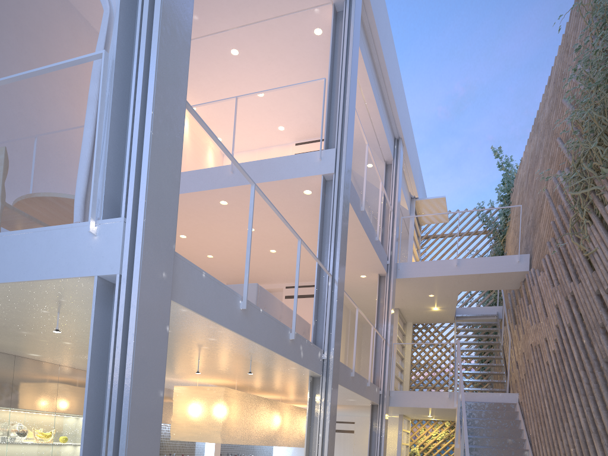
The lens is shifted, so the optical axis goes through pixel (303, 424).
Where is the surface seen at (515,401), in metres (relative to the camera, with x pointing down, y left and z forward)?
(-0.22, -1.99, 4.59)

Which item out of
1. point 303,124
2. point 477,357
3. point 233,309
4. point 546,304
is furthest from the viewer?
point 477,357

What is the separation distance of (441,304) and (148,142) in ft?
16.2

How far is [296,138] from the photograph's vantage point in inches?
186

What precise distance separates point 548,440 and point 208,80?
155 inches

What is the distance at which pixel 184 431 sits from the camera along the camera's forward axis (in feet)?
12.0

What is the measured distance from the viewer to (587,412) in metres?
2.63

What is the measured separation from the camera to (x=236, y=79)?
401 cm

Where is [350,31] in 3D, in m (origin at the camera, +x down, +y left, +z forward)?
(-2.57, -0.31, 3.20)

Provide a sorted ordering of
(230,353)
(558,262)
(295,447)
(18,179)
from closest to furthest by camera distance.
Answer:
1. (230,353)
2. (18,179)
3. (558,262)
4. (295,447)

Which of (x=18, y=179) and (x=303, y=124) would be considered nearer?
(x=18, y=179)

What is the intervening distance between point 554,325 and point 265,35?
9.69 feet

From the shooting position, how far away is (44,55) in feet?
10.5

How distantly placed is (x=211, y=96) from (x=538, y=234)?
10.2ft

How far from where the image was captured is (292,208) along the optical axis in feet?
12.1

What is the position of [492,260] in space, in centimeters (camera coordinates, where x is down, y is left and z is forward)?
(-159, -183, 474)

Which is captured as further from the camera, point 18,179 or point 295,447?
point 295,447

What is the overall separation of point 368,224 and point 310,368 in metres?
1.87

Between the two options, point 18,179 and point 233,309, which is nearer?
point 233,309

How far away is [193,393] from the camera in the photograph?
3657 millimetres

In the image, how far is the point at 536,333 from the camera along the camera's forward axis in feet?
13.1

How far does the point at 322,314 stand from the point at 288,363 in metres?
0.66

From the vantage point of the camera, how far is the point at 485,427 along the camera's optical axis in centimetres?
433
